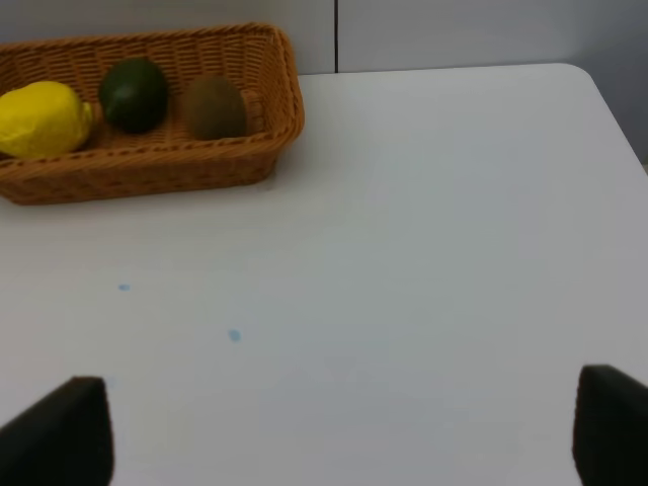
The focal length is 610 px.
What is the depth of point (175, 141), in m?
0.582
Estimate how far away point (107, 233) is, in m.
0.521
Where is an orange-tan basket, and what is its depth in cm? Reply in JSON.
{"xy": [151, 170], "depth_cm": 51.1}
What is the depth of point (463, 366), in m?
0.431
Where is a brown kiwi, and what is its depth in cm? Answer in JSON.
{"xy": [214, 108], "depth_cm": 53.3}
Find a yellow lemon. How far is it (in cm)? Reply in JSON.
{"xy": [39, 118], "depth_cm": 51.9}
